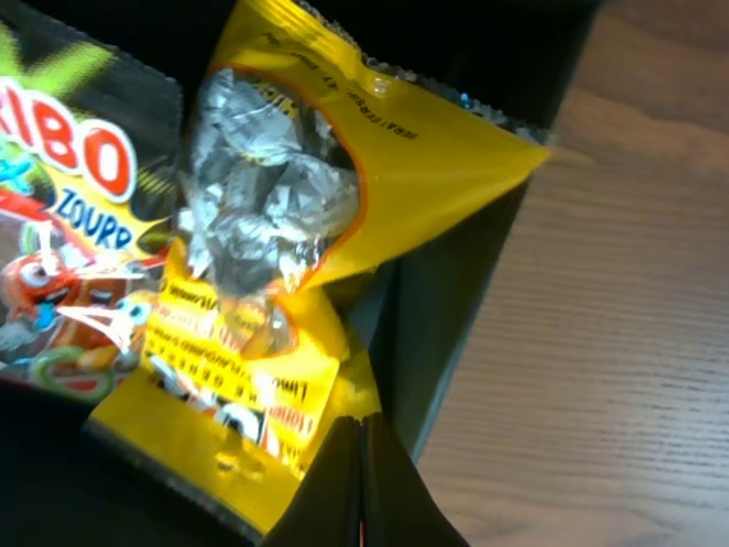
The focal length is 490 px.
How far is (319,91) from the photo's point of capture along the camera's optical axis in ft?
0.408

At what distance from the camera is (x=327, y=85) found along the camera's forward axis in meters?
0.125

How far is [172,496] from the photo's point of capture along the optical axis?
0.531ft

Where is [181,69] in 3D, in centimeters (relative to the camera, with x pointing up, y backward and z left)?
(6.9, -16.3, 6.1)

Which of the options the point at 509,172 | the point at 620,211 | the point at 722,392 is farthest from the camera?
the point at 722,392

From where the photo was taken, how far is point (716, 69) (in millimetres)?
181

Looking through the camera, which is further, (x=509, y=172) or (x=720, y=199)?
(x=720, y=199)

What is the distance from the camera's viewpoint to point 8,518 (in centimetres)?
14.3

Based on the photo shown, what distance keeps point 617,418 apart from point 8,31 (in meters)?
0.273

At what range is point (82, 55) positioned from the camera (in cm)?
12.3

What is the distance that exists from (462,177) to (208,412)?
0.391 ft

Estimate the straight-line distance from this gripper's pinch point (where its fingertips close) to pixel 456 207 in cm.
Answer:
5.8

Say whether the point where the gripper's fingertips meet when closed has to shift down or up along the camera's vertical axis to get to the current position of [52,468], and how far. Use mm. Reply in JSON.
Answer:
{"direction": "down", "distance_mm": 30}

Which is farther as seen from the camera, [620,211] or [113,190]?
[620,211]

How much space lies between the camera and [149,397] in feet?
0.582

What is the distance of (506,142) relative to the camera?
0.113 meters

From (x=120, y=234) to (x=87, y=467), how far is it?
0.263 feet

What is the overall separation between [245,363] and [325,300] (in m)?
0.035

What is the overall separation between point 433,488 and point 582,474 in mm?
75

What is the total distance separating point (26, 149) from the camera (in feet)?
0.467

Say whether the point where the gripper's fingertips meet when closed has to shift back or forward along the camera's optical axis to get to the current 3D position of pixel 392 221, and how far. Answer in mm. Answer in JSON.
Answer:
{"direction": "forward", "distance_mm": 20}

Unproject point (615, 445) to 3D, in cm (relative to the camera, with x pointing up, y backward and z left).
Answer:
(-8.4, -24.1, -12.2)

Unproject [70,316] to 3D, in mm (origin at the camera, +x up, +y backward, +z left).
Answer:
(-15, -167, 101)

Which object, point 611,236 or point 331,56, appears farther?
point 611,236

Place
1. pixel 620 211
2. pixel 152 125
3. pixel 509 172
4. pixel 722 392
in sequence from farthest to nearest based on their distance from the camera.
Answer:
1. pixel 722 392
2. pixel 620 211
3. pixel 152 125
4. pixel 509 172

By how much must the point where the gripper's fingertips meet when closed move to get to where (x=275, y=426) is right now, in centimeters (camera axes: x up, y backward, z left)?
(-1.4, -6.0, 2.6)

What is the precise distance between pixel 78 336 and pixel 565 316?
19.1 cm
